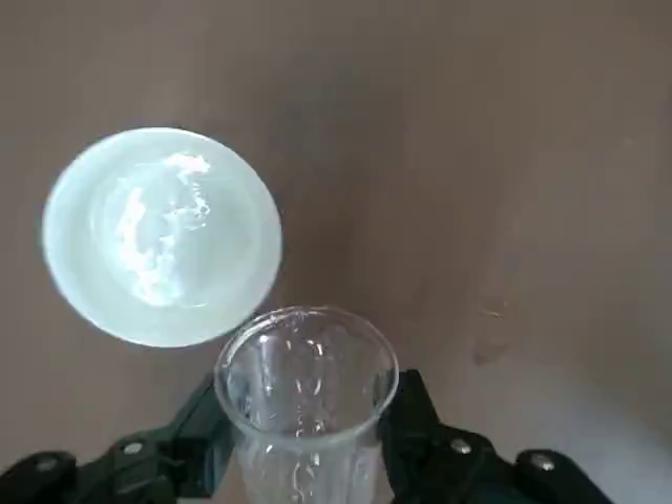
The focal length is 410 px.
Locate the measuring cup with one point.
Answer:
(307,391)

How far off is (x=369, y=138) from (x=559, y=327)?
232mm

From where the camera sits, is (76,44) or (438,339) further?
(438,339)

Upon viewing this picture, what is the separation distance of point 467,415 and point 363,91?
27.1 centimetres

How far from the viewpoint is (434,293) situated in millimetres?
314

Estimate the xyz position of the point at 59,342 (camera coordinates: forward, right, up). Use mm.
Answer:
(256, -178, -55)

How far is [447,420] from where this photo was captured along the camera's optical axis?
13.30 inches

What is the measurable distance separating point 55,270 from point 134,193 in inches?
2.33

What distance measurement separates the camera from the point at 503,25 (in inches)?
11.42

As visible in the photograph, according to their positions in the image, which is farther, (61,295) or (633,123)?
(633,123)

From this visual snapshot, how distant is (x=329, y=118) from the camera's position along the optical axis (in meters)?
0.272

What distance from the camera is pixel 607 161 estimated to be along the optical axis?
0.331 metres

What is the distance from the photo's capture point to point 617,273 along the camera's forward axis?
0.354 meters

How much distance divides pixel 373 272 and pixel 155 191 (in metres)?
0.154

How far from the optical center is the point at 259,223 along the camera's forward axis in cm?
23.3

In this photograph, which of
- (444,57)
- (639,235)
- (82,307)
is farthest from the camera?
(639,235)

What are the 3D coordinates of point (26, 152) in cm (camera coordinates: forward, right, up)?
(23.4, -18.2, 6.0)

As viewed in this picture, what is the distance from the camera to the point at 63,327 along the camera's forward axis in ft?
0.836
